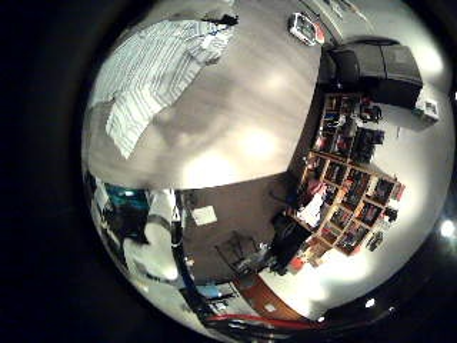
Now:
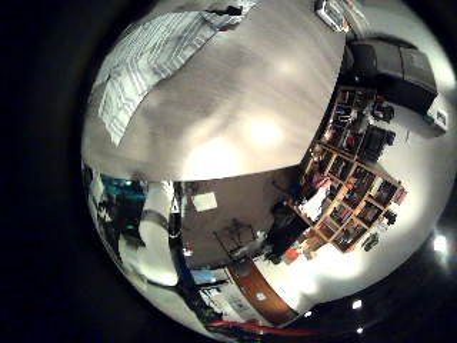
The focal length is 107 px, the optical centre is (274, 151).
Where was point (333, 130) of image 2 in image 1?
[324, 137]
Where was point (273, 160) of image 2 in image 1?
[261, 168]
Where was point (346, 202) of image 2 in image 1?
[345, 205]
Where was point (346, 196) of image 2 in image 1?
[344, 199]
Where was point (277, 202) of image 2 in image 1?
[277, 213]
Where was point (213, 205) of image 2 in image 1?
[212, 218]
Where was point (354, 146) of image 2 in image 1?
[346, 149]
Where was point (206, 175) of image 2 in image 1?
[205, 183]
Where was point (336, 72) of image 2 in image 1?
[313, 84]
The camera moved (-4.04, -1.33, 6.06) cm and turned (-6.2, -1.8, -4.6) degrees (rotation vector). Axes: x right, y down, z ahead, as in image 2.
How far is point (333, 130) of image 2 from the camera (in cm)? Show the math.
Same point in image 1: (324, 137)
Lens distortion: too large to triangulate
Depth by eye ≈ 181.7 cm
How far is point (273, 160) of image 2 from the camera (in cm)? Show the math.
Same point in image 1: (261, 168)
Lens distortion: small
Corrected for the turn = (261, 168) rotated by (6.2, 1.8, 4.6) degrees = (264, 155)
Parallax in x = 264 − 273 = -9 px, too small to triangulate
Depth by eye ≈ 39.1 cm
